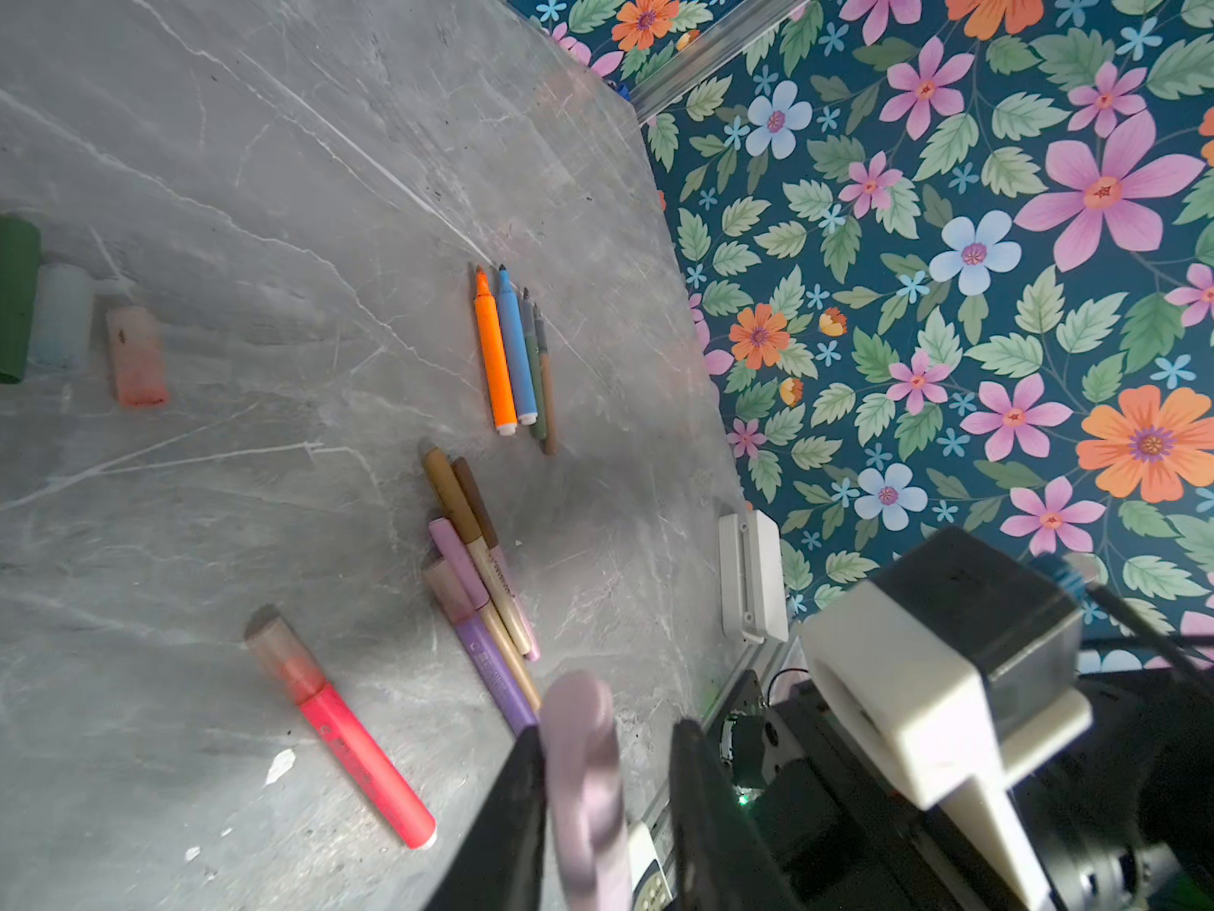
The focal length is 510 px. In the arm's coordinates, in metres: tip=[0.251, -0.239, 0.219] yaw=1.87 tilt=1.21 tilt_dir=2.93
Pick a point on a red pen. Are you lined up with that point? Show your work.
Red pen: pixel (282, 653)
Going straight down, the gripper lands at: (201, 757)
Error right in the picture: about 0.014 m
Error up in the picture: about 0.038 m
Picture right, in the arm's axes = (cos(yaw), sin(yaw)) = (cos(1.87), sin(1.87)) = (-0.295, 0.956)
Picture up, in the arm's axes = (-sin(yaw), cos(yaw)) = (-0.956, -0.295)
Move = error right * picture right + error up * picture up = 0.014 * (-0.295, 0.956) + 0.038 * (-0.956, -0.295) = (-0.040, 0.002) m
Target = tip + move = (0.251, -0.239) + (-0.040, 0.002) = (0.211, -0.237) m
Length of the move = sqrt((-0.040)^2 + 0.002^2) = 0.040 m
Lined up (within 0.02 m)? 0.040 >= 0.02, so no
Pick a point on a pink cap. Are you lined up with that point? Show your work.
Pink cap: pixel (444, 533)
Going straight down, the gripper lands at: (201, 757)
Error right in the picture: about 0.083 m
Error up in the picture: about 0.110 m
Picture right, in the arm's axes = (cos(yaw), sin(yaw)) = (cos(1.87), sin(1.87)) = (-0.295, 0.956)
Picture up, in the arm's axes = (-sin(yaw), cos(yaw)) = (-0.956, -0.295)
Move = error right * picture right + error up * picture up = 0.083 * (-0.295, 0.956) + 0.110 * (-0.956, -0.295) = (-0.130, 0.047) m
Target = tip + move = (0.251, -0.239) + (-0.130, 0.047) = (0.121, -0.192) m
Length of the move = sqrt((-0.130)^2 + 0.047^2) = 0.138 m
Lined up (within 0.02 m)? 0.138 >= 0.02, so no
